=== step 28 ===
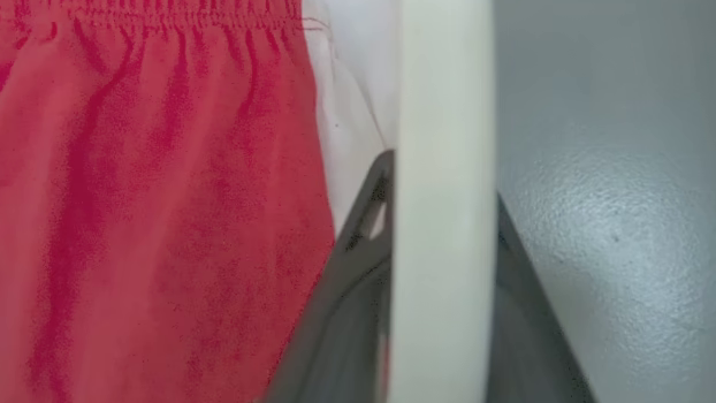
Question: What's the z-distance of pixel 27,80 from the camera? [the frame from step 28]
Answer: Roughly 16.8 centimetres.

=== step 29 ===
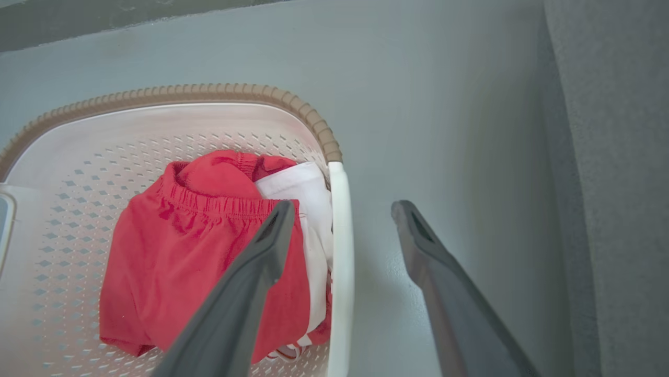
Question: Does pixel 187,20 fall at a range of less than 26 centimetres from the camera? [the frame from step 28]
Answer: Yes.

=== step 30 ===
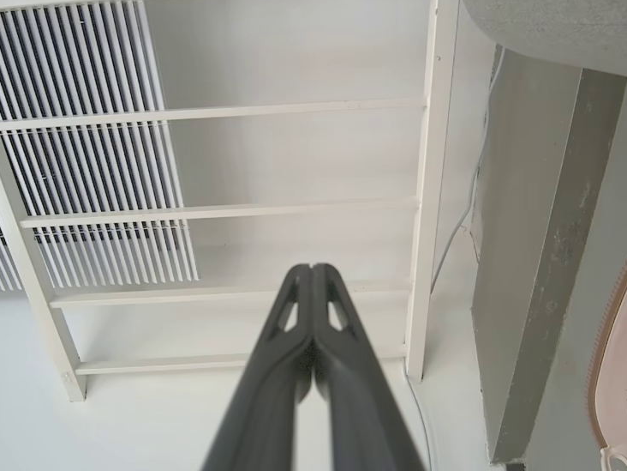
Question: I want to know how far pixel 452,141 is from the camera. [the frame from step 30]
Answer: Roughly 99.8 centimetres.

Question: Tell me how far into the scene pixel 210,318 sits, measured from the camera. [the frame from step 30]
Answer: Roughly 107.1 centimetres.

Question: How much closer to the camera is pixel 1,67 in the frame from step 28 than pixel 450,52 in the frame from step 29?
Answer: 25.9 centimetres.

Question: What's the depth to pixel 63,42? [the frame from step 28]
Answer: Roughly 16.5 centimetres.

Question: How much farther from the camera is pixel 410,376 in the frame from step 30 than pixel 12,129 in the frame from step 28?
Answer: 85.9 centimetres.

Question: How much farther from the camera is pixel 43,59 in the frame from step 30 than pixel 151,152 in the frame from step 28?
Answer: 55.5 centimetres.

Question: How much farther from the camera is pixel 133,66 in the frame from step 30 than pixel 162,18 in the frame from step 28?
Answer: 57.6 centimetres.

